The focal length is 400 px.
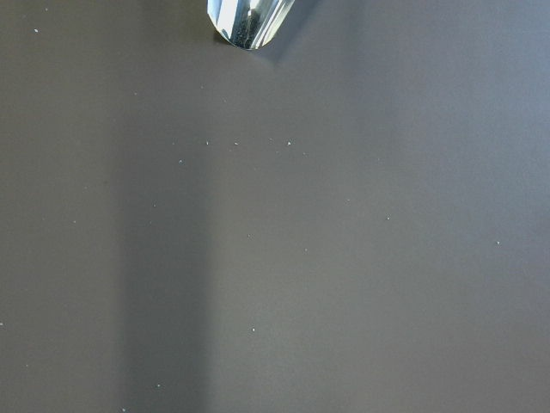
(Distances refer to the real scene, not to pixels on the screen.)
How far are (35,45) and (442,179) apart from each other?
0.426 m

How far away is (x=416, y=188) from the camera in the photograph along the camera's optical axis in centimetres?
39.0

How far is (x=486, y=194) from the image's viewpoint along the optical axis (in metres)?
0.387

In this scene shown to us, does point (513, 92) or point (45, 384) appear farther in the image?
point (45, 384)

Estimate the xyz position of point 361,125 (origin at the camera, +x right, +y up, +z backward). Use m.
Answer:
(0.084, 0.078, -0.389)

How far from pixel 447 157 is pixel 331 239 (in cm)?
13.8

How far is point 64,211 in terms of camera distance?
40.2cm

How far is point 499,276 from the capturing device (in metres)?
0.389

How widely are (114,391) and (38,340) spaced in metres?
0.094

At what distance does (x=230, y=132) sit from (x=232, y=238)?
0.105 metres

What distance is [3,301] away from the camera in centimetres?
40.7

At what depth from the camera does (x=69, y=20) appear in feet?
1.297

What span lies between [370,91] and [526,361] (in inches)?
12.11

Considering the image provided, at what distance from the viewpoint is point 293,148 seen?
392 mm

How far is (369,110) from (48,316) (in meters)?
0.384

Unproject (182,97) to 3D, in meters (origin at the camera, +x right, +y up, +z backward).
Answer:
(-0.093, 0.107, -0.394)

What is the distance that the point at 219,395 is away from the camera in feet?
1.321

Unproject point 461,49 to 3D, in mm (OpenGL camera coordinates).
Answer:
(180, 151, -384)

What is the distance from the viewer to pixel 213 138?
395 millimetres
